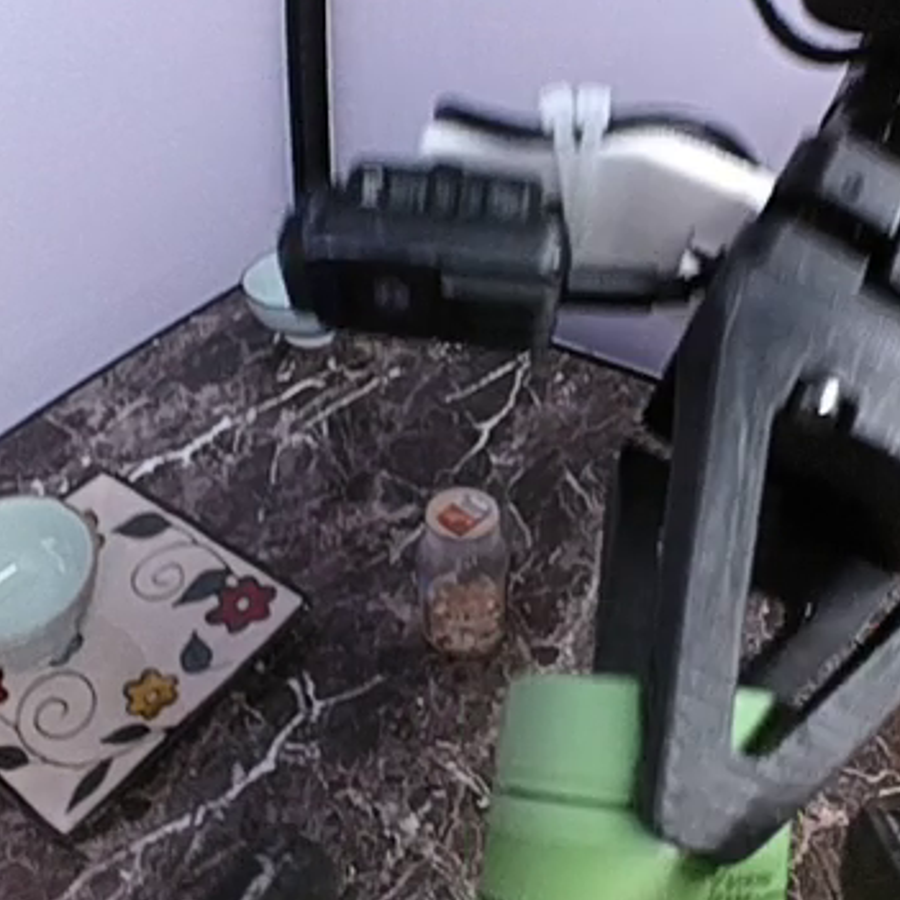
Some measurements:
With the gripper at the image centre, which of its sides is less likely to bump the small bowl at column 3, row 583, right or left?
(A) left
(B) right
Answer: B
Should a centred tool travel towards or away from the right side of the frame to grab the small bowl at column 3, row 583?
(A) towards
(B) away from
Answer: B
